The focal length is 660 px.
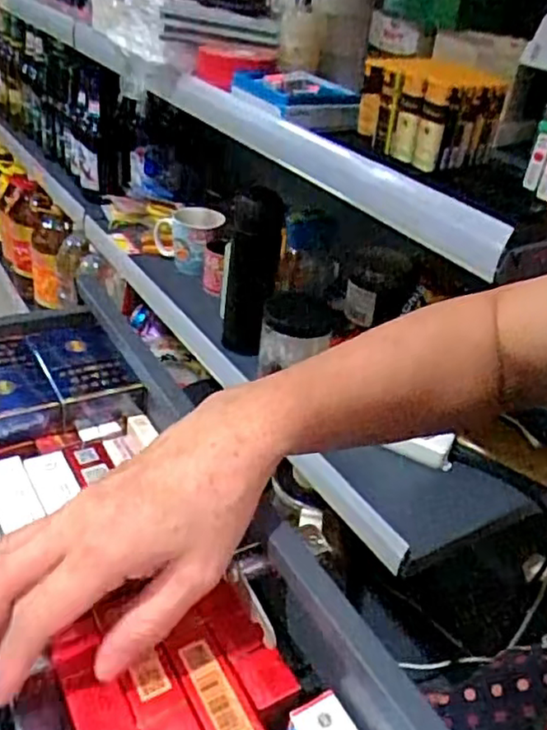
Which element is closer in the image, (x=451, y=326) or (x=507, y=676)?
(x=451, y=326)

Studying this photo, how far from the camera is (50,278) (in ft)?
4.932

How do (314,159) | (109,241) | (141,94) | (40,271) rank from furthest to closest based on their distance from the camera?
1. (40,271)
2. (109,241)
3. (141,94)
4. (314,159)

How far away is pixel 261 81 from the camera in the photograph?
2.271ft

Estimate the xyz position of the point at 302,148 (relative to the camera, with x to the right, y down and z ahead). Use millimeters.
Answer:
(28, -205, 617)

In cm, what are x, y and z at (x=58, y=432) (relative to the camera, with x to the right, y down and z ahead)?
(-13.6, 4.3, 41.4)

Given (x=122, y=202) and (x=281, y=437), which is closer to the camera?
(x=281, y=437)

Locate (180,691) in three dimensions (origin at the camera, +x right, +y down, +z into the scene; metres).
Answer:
(-0.041, 0.143, 0.290)

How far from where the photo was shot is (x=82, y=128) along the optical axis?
126.1cm

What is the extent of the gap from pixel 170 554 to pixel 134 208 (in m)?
1.029

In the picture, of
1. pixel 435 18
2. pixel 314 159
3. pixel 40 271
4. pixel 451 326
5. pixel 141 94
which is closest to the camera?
pixel 451 326

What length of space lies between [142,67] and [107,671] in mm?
757

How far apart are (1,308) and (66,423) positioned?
6.037ft

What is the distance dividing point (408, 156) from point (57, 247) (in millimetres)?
1193

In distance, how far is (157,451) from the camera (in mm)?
289

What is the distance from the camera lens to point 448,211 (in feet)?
1.582

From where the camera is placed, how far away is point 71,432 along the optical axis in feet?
1.378

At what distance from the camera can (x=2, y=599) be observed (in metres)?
0.265

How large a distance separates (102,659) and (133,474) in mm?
76

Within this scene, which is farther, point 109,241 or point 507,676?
point 109,241

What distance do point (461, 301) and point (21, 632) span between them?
28.9 centimetres

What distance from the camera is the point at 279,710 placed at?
0.950 ft

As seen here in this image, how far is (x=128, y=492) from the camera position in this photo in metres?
0.268
